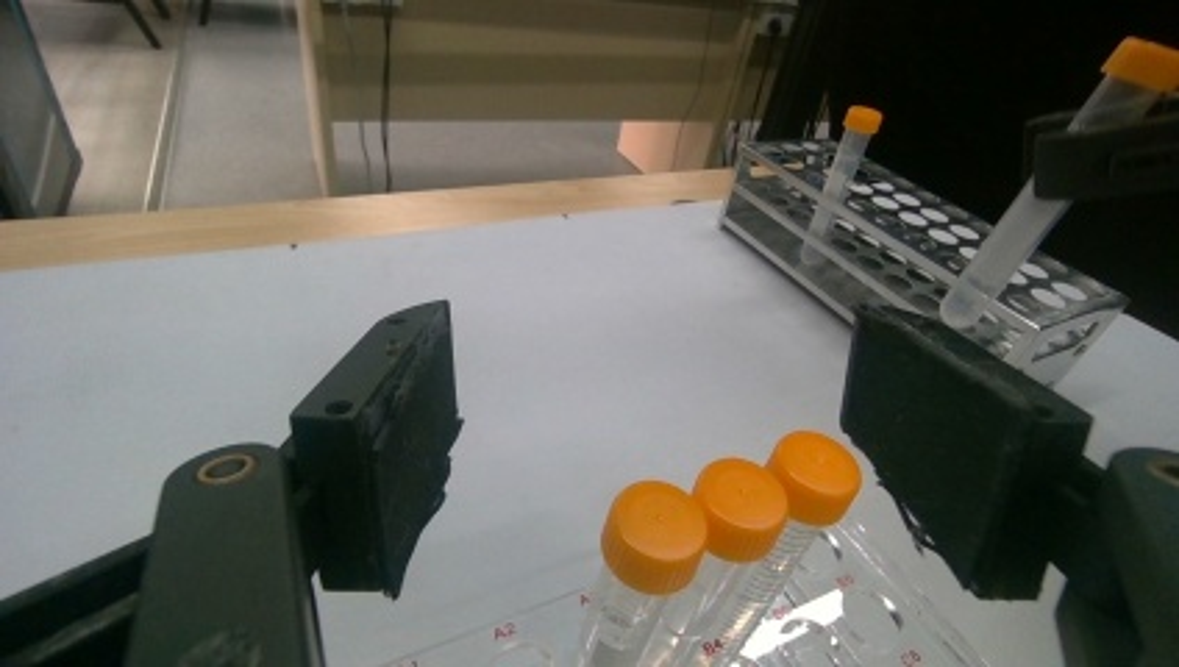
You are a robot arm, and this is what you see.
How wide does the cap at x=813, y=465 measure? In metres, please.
0.020 m

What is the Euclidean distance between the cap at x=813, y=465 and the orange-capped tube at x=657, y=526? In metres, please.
0.045 m

